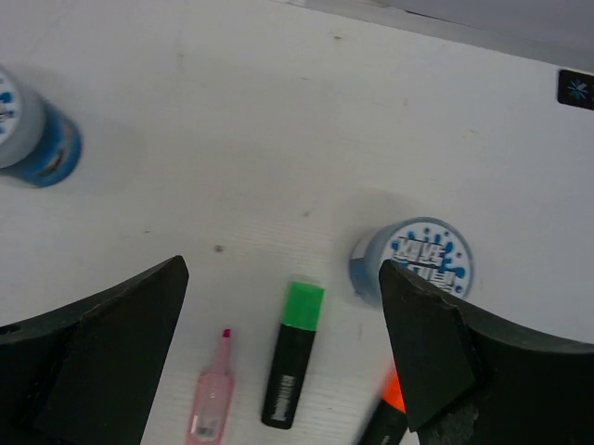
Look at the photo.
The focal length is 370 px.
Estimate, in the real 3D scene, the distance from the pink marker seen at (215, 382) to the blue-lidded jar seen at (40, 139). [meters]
Approximately 0.199 meters.
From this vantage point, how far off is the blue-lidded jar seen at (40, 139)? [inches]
Approximately 9.0 inches.
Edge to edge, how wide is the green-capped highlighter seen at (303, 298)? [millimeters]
Approximately 25 millimeters.
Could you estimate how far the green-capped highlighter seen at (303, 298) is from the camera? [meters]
Approximately 0.268 meters.
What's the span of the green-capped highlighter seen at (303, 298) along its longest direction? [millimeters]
Approximately 105 millimeters.
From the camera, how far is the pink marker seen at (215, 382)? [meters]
Approximately 0.258 meters.
